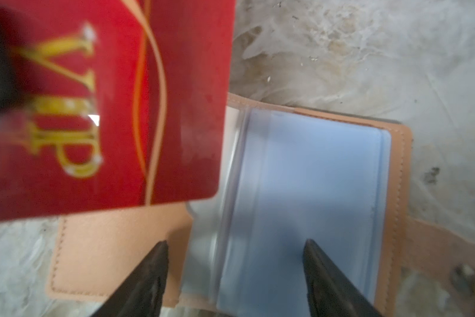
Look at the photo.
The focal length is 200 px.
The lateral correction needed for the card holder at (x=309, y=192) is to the right.
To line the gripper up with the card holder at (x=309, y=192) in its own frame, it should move 1.4 inches right and 0.9 inches up.
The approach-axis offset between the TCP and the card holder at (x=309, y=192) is 0.6 inches.
